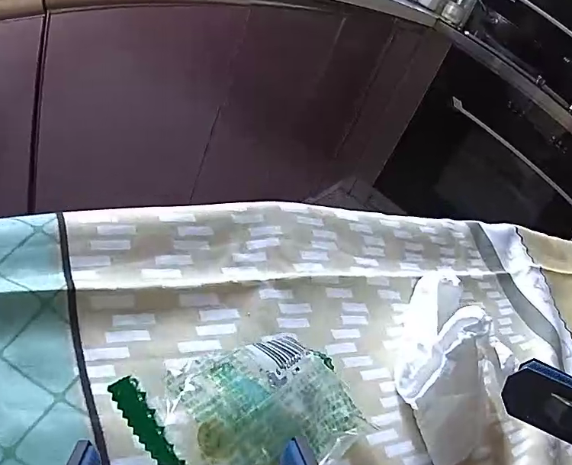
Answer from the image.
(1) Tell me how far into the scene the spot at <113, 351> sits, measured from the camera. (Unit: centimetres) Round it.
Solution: 15 cm.
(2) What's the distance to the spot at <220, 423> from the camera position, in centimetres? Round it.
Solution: 12 cm.
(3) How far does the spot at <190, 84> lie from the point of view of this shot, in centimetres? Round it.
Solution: 63 cm.
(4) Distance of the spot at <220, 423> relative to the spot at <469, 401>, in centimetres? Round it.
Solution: 10 cm.
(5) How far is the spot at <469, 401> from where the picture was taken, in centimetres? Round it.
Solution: 17 cm.
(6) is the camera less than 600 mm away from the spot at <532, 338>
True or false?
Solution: True.
